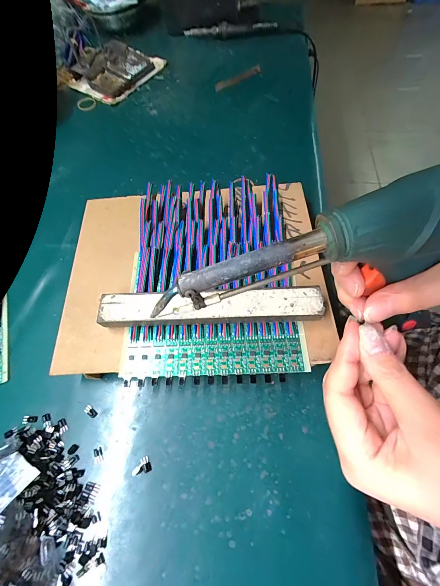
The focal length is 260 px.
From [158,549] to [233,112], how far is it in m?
0.559

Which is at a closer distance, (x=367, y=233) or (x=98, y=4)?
(x=367, y=233)

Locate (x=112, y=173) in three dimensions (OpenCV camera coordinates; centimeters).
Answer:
(-16.0, -18.0, 38.9)

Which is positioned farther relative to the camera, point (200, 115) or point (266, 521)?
point (200, 115)

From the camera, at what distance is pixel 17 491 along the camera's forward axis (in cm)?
21.1

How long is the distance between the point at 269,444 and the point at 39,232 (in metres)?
0.384

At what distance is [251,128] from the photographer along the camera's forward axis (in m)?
0.414

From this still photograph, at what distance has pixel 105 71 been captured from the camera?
0.478 m

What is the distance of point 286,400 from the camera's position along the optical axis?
243mm

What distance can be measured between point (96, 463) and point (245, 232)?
0.853 ft

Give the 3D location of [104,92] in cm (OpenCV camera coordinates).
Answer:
(-20.3, -35.2, 45.6)

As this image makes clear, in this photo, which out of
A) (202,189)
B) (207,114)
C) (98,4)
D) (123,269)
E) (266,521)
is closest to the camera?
(266,521)

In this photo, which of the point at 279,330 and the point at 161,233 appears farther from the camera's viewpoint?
the point at 161,233

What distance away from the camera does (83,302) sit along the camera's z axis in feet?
0.854

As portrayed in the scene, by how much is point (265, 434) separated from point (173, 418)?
0.085 m

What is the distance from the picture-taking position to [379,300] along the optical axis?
0.160m

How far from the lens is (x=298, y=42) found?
0.525 meters

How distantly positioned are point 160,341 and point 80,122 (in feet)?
1.546

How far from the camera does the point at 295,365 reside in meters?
0.221

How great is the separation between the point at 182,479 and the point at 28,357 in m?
0.202

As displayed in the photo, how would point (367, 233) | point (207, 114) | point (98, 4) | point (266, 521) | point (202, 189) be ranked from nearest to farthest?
point (367, 233)
point (266, 521)
point (202, 189)
point (207, 114)
point (98, 4)

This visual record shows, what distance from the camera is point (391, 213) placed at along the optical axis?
12.6 centimetres

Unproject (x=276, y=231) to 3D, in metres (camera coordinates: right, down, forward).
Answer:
(0.059, -0.065, 0.272)
